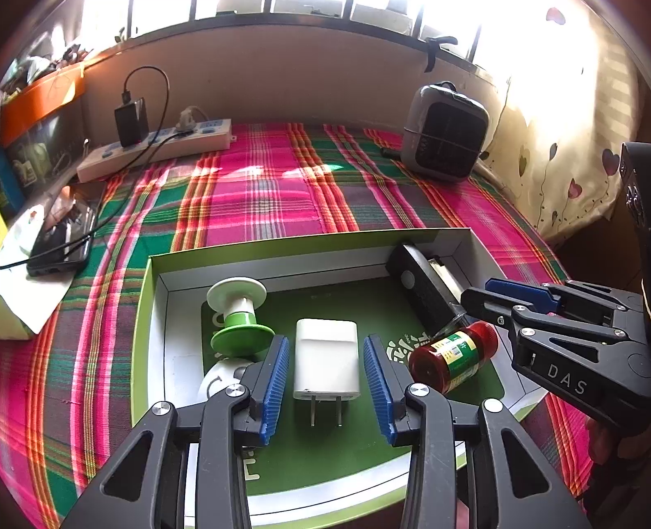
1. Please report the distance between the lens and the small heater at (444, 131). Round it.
~11 inches
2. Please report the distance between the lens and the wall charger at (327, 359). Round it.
~5 inches
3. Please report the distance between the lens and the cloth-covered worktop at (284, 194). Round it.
~9 inches
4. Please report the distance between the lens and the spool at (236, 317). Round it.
~5 inches
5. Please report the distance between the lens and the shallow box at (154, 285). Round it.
~5 inches
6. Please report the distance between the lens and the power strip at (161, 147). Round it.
~10 inches
